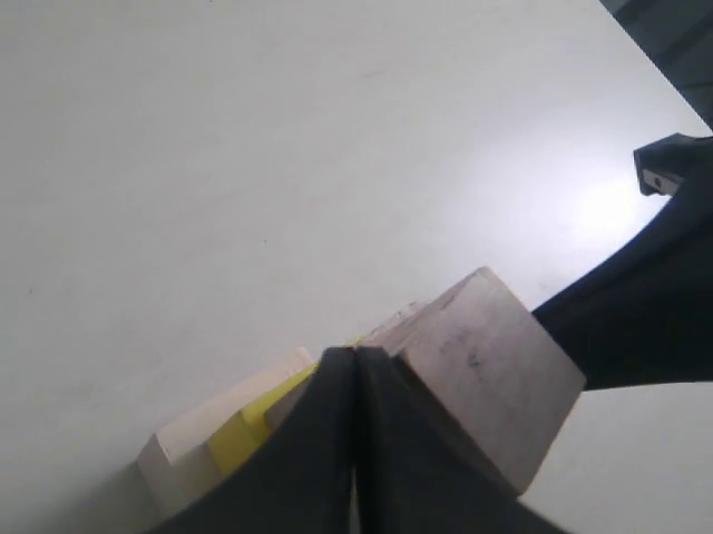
Does the camera see pixel (285,128) at a greater distance than pixel (320,336)?
[1] No [2] Yes
=> [2]
What distance is pixel (176,364) from the camera at?
[1] 32.6 cm [2] 22.0 cm [3] 14.9 cm [4] 48.3 cm
=> [1]
Range to pixel (453,472)?
[1] 4.4 cm [2] 7.2 cm
=> [2]
Pixel (157,326) further away than pixel (613,168)?
[1] Yes [2] No
=> [2]
what depth is pixel (168,471) at
[1] 12.6 cm [2] 23.4 cm [3] 43.7 cm
=> [2]
